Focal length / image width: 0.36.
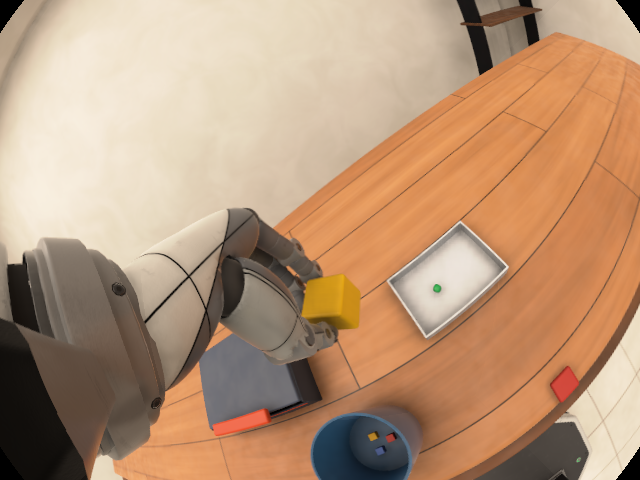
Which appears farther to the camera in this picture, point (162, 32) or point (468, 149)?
point (162, 32)

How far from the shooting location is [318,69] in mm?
1270

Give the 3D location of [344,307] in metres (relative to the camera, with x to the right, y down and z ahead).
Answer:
(0.017, 0.047, 0.154)

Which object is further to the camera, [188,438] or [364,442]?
[188,438]

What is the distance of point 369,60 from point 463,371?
186.2cm

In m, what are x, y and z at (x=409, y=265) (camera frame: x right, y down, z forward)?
(0.124, 0.035, 0.302)

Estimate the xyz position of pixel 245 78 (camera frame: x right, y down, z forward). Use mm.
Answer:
(-476, -1031, 1161)

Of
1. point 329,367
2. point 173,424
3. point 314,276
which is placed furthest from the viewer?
point 173,424

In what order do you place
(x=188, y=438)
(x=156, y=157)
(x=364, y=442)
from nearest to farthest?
(x=364, y=442)
(x=188, y=438)
(x=156, y=157)

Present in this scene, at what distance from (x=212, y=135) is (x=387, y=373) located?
63.20 inches

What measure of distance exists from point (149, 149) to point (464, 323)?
1802 millimetres

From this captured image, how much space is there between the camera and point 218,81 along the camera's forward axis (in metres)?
1.109

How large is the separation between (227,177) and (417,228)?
5.054ft

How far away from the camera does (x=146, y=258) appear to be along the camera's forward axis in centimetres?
5.9

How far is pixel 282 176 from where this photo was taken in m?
1.721

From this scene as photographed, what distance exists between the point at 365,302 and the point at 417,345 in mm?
103

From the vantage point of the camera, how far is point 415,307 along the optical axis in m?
0.282

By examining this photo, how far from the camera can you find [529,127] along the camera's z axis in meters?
0.290

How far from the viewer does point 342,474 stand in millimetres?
159

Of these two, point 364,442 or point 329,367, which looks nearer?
point 364,442

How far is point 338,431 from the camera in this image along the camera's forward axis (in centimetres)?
20.3

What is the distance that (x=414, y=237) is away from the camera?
0.340 m

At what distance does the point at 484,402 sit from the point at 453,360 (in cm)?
7.1
